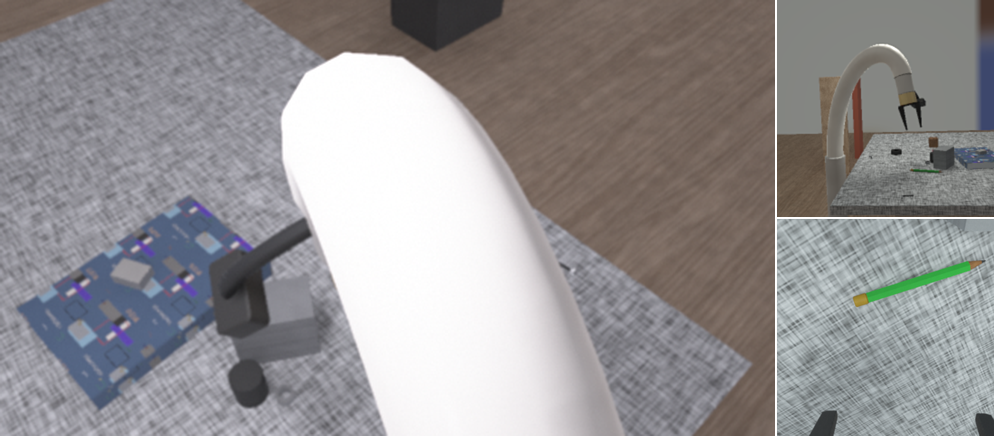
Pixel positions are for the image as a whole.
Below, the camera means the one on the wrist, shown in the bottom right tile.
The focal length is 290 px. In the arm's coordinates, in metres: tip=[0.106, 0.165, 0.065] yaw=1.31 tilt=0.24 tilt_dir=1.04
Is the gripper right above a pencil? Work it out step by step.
Pencil: at (915, 282)
Spot straight below the gripper: (859, 272)
Offset right in the image ≈ 0.048 m
Offset up in the image ≈ -0.009 m
Image right, in the arm's axes = (cos(yaw), sin(yaw)) = (cos(1.31), sin(1.31)) = (0.258, 0.966)
Image up, in the arm's axes = (-sin(yaw), cos(yaw)) = (-0.966, 0.258)
Move = offset right * image right + offset up * image up = 0.048 * (0.258, 0.966) + (-0.009) * (-0.966, 0.258) = (0.021, 0.044) m
Goal = tip + move = (0.106, 0.165) + (0.021, 0.044) = (0.127, 0.209) m
Distance to move = sqrt(0.021^2 + 0.044^2) = 0.049 m
Lined up (within 0.02 m)? 0.049 >= 0.02, so no
